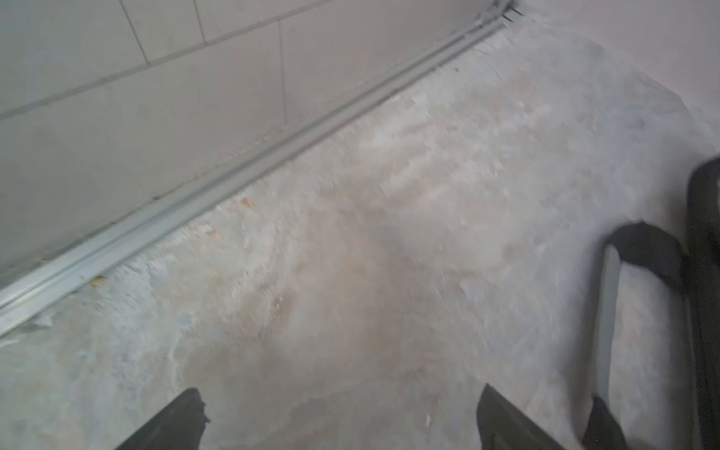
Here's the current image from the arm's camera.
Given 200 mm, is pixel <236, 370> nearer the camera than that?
yes

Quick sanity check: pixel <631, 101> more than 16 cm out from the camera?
yes

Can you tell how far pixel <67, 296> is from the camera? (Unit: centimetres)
About 13.9 cm from the camera.

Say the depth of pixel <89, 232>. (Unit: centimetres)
About 16.8 cm.

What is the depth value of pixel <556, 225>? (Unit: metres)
Somewhere near 0.224 m.

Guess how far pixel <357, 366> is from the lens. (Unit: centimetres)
It's about 15.0 cm away.

